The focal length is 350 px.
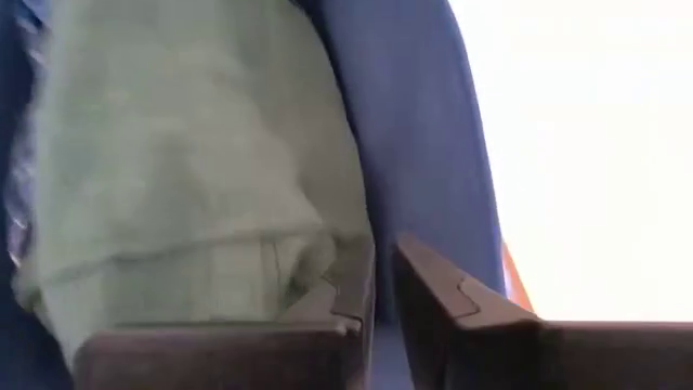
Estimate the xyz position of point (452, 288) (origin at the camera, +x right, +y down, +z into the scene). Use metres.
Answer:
(0.021, 0.018, 0.069)

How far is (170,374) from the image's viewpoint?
0.116 feet

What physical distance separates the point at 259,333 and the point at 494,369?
0.033 m

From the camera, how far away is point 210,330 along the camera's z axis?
3.5 cm

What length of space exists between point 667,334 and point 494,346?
1.8 centimetres

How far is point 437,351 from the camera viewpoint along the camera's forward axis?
0.221 feet

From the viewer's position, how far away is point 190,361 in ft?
0.114

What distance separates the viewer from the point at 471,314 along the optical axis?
6.0cm

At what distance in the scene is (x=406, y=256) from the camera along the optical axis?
0.086m

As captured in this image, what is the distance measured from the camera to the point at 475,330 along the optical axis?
0.053 meters

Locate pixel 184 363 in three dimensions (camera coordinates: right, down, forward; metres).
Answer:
(-0.016, 0.017, 0.035)

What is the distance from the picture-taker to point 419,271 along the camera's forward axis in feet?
0.254

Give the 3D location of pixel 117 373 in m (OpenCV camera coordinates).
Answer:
(-0.023, 0.018, 0.035)

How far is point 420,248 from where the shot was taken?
0.091 metres
